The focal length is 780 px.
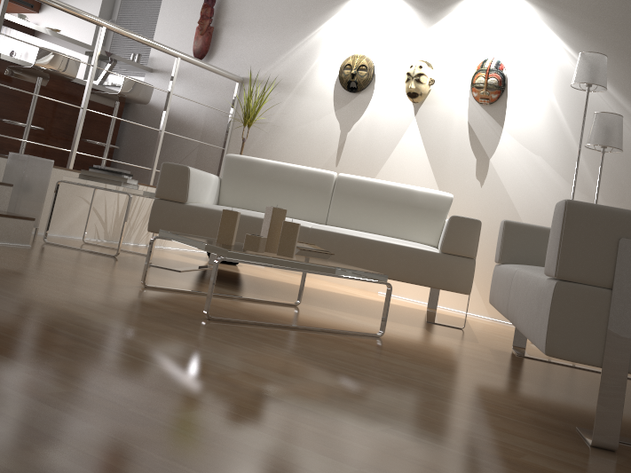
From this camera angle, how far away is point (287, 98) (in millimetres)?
6249

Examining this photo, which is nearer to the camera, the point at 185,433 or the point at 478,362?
the point at 185,433

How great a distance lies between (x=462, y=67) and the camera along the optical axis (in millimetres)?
5429

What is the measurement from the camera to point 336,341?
289 cm

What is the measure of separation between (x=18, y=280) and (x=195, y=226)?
4.77 ft

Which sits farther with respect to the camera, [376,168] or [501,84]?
[376,168]

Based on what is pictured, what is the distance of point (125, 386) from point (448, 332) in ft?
8.14

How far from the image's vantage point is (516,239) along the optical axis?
138 inches

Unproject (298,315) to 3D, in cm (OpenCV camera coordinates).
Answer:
(-7, 33, 344)

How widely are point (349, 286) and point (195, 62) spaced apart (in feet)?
6.90

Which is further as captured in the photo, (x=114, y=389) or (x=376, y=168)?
(x=376, y=168)

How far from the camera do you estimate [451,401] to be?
2.17m

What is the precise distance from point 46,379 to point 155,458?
45 centimetres

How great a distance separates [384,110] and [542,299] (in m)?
3.84

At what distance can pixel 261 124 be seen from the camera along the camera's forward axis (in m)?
6.36

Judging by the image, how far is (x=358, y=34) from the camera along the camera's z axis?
19.5ft

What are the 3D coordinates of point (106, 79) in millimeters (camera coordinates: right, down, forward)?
(-1896, -1415, 6957)

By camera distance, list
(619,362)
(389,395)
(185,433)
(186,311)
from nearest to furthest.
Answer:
(185,433) < (619,362) < (389,395) < (186,311)

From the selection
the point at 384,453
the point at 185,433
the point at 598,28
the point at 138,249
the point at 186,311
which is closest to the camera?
the point at 185,433

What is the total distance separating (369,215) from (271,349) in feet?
7.81

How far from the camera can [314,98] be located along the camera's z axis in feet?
20.0

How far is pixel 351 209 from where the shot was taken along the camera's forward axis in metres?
4.76

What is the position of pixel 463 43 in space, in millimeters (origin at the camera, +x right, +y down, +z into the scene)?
(1069, -1385, 5441)
